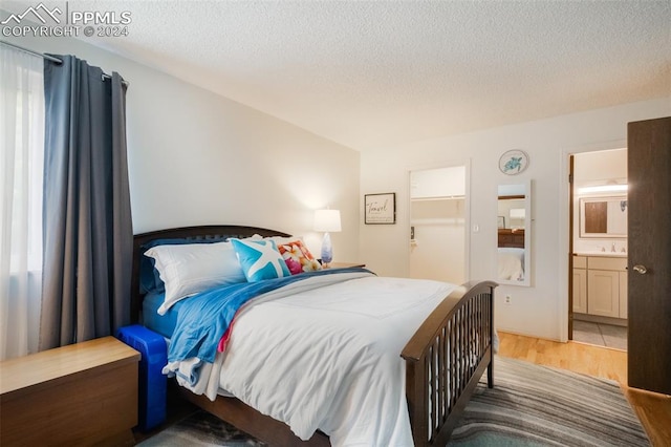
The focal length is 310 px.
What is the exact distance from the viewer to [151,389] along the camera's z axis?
5.87 ft

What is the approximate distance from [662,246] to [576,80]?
4.68 ft

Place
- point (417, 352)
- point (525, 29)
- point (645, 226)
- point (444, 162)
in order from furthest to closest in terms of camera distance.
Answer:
1. point (444, 162)
2. point (645, 226)
3. point (525, 29)
4. point (417, 352)

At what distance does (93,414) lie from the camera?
5.07 ft

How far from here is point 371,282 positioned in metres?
2.44

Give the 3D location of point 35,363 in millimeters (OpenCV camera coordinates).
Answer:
(-1499, 698, 1554)

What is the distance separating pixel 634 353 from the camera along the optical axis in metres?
2.33

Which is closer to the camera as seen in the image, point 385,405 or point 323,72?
point 385,405

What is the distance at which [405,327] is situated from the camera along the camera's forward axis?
140cm

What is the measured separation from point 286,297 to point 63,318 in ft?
4.28

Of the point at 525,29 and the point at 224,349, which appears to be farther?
the point at 525,29

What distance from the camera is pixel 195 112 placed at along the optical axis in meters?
2.71

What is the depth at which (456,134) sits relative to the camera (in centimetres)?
403

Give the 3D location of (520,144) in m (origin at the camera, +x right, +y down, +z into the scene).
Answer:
(2.16, -0.92, 3.63)

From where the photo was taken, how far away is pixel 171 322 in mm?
1945

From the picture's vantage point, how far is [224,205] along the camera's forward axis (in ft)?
9.70

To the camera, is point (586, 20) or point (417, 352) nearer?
point (417, 352)

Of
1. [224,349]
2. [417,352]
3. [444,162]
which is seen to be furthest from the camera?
[444,162]

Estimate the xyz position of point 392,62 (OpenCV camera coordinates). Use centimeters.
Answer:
(42, -119, 230)

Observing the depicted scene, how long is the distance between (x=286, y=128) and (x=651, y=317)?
3654 millimetres

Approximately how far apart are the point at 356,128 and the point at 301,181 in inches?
36.9

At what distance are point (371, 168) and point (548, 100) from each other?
7.84ft

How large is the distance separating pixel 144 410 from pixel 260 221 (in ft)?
6.22
